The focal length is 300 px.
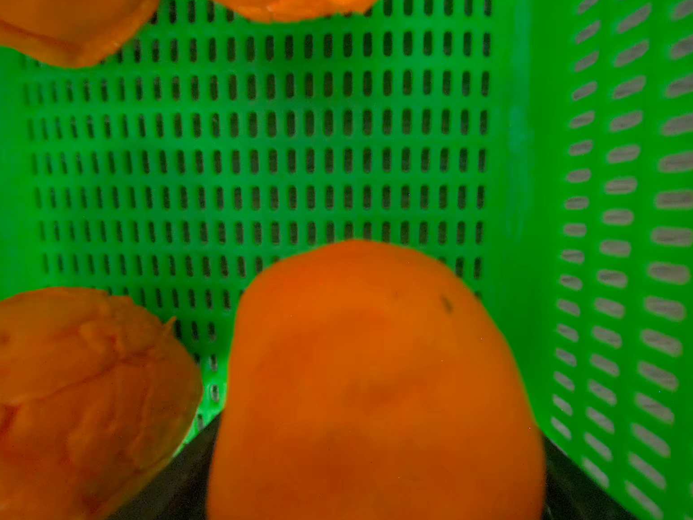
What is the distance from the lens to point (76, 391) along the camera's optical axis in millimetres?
72

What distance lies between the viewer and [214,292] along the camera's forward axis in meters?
0.12

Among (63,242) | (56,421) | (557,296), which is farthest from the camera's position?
(63,242)

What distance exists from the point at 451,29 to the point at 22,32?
0.12 metres

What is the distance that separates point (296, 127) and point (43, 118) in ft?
0.31

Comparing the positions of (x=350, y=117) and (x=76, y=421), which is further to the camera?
(x=350, y=117)

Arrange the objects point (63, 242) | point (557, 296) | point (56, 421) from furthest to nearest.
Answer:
point (63, 242), point (557, 296), point (56, 421)

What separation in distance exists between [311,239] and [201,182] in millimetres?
44

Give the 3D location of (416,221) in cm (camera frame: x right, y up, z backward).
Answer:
(2.5, 1.3, -10.5)

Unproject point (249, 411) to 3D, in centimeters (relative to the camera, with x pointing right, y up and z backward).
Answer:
(-2.0, -3.0, -6.6)

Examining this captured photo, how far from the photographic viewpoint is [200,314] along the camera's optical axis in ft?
0.39

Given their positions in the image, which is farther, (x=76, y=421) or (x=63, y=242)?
(x=63, y=242)

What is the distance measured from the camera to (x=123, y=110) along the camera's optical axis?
11.1cm

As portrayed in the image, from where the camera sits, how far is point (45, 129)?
0.12 m

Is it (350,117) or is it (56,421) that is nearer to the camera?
(56,421)

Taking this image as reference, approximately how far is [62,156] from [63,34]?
44mm

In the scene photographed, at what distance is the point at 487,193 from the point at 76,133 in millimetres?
152

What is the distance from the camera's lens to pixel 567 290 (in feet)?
0.32

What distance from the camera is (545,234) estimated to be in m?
0.10

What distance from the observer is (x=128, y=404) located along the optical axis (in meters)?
0.08

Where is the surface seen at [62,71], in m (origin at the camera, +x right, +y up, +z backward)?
(-0.101, 0.063, -0.111)

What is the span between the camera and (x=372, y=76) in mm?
100

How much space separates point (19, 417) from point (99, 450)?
1.7 centimetres
